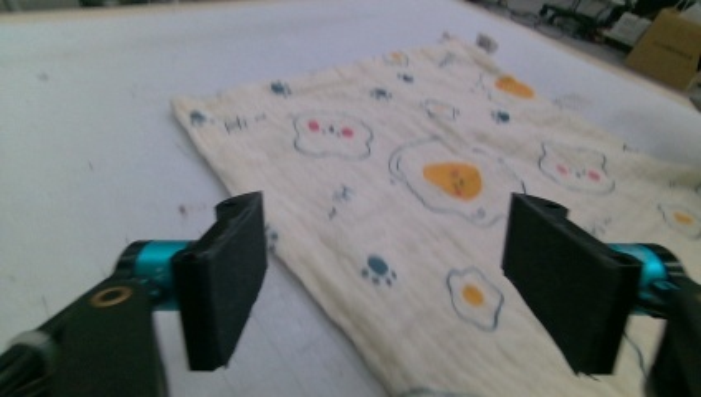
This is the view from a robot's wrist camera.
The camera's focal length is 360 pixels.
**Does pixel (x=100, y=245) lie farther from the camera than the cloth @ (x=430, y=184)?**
No.

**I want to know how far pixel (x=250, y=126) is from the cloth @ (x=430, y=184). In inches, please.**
4.7 inches.

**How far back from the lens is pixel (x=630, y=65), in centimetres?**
249.8 centimetres.

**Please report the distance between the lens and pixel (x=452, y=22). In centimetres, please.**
46.2 centimetres.

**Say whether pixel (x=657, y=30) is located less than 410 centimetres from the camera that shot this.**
Yes.

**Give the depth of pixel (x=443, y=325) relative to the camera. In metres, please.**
0.155 metres.

